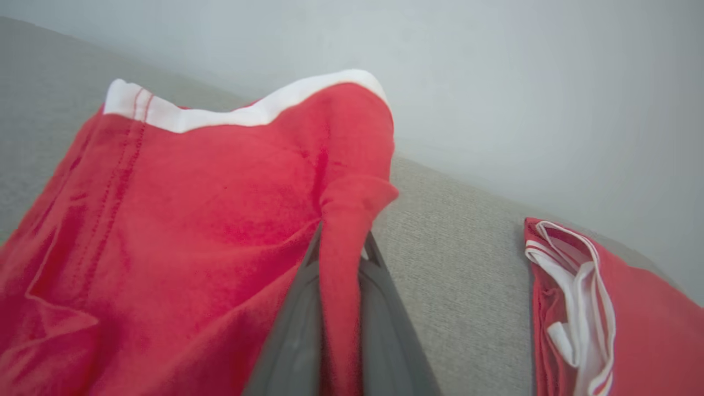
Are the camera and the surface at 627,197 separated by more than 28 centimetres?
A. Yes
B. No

A

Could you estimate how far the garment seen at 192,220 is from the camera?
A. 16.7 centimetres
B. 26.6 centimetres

A

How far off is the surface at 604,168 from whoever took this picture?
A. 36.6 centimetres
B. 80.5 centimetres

A

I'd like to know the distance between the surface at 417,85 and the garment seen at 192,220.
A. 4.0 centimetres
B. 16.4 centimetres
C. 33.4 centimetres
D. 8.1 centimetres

C

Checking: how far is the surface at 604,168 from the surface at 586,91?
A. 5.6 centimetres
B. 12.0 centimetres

B

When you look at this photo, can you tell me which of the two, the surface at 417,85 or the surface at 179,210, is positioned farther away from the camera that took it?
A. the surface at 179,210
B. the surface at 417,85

B

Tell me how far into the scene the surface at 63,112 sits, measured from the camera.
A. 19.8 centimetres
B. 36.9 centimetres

A

